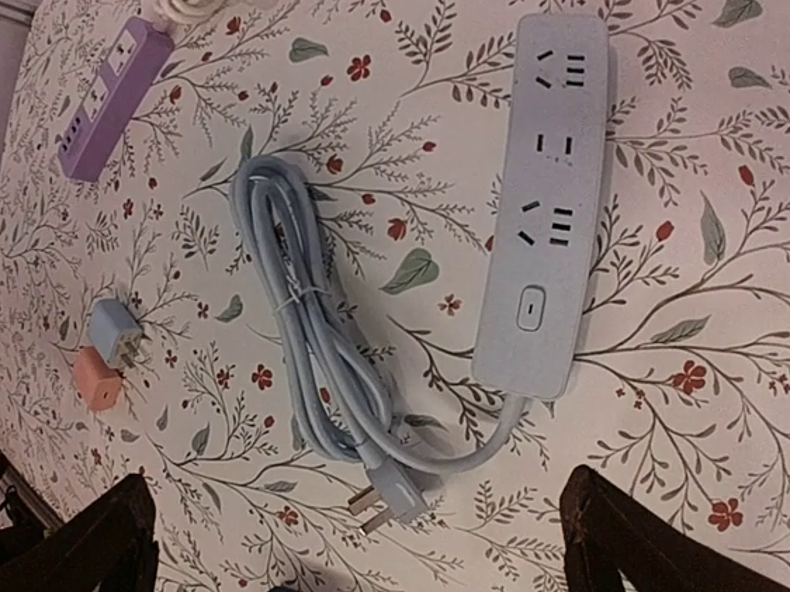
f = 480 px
Would pushing the grey power strip at pixel x=554, y=165 to the right, as seen from the camera, move it toward the purple power strip at pixel x=142, y=49? -> no
Scanning the camera image from right to left, does the grey power strip at pixel x=554, y=165 show up later than the gripper? -> no
To reach the purple power strip at pixel x=142, y=49 from the image centre, should the gripper move away from or towards the image's right edge? -> away from
If this scene were split into depth-ordered layers for compositing, would the layer for the grey power strip at pixel x=554, y=165 sit below the layer for the plug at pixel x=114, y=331? -> no
Scanning this photo from bottom to top, which do you reach first, the purple power strip at pixel x=142, y=49 or the plug? -> the plug
If this picture were projected onto a screen, which side would the plug be on for the audience in front: left or right? -> left
